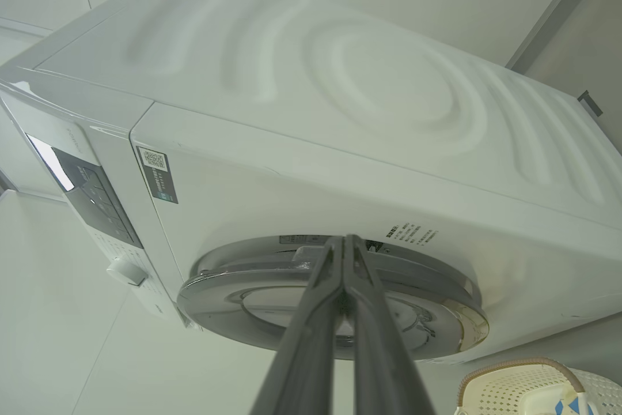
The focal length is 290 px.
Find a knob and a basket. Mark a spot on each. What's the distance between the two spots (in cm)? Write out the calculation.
Knob: pixel (124, 271), depth: about 40.6 cm
Basket: pixel (530, 387), depth: about 51.5 cm
Gap across the image: about 70.3 cm
Depth gap = 51.5 - 40.6 = 10.9 cm
Total distance = sqrt(gap across the image^2 + depth gap^2) = sqrt(70.3^2 + 10.9^2) = 71.1 cm
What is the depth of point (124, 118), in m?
0.210
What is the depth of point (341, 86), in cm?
31.3
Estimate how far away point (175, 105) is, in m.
0.226
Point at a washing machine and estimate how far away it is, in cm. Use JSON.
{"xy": [246, 128], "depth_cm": 23.5}
